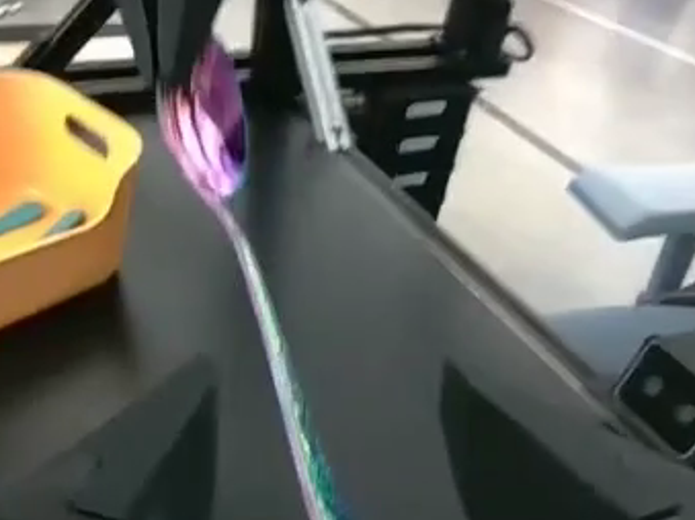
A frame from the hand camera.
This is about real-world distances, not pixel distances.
Q1. Give me the direct distance from the spot at (632,136) to the spot at (683,76). Roughly is fine.
A1. 99cm

Q2. What distance separates the spot at (683,76) from the camera? Roughly is fine.
A2. 346cm

Q3. Which is closer to where the photo was taken from, the spot at (616,138) or the spot at (283,211)?
A3. The spot at (283,211)

Q4. Need the closer of the spot at (452,344) and the spot at (632,136) to the camera.
A4. The spot at (452,344)

Q5. Distance from camera to the spot at (232,187): does it exceed 10cm? Write 1 for yes and 0 for no.
A5. 1

